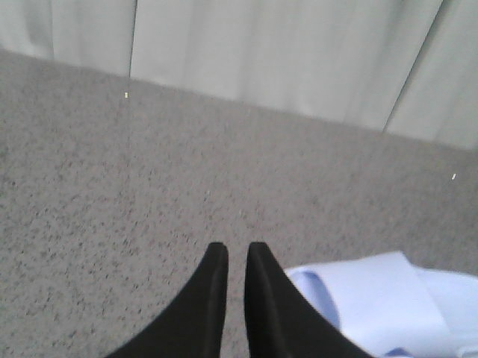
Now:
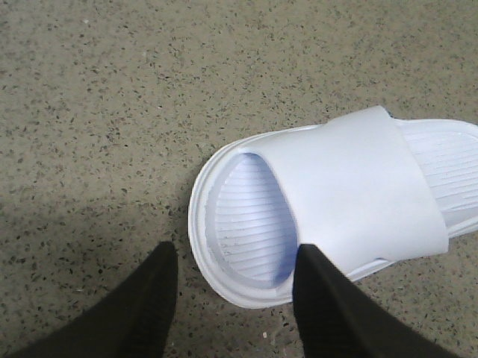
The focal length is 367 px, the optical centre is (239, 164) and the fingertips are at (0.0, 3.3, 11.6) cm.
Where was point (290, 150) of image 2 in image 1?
[336, 271]
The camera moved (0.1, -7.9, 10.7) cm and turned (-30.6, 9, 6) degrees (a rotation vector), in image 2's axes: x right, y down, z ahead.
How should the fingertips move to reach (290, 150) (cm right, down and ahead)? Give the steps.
Match in image 1: (336, 271)
Lens distortion: small
Corrected for the turn = (336, 271) rotated by (30.6, -9, -6) degrees = (275, 62)
Parallax in y = 62 - 150 = -88 px
Pixels from centre = 62 - 164 = -102 px
Depth = (focal length * move down - pixels from centre * move ahead) / parallax = (367 * (-7.9) - (-102) * 10.7) / (-88) = (-2899.3 - (-1091.4)) / (-88) = -1807.9 / (-88) = 20.5 cm
Right of the camera = (x - centre x) * depth / focal length = (290 - 239) * 20.5 / 367 = 2.8 cm
Down from the camera = (y - centre y) * depth / focal length = (150 - 164) * 20.5 / 367 = -0.8 cm
Offset = (right, down, depth) - fingertips = (2.8, -0.8, 20.5) - (0.0, 3.3, 11.6) = (2.8, -4.1, 8.9) cm
Between the fingers? no
